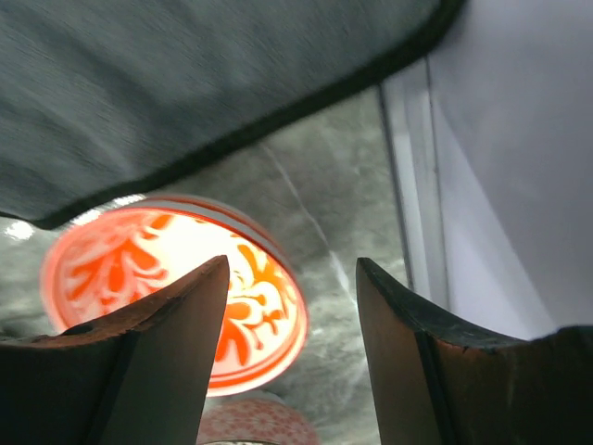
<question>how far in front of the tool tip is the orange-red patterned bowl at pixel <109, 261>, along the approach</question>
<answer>About 1.7 cm.</answer>
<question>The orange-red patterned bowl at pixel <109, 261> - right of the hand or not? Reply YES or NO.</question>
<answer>NO.</answer>
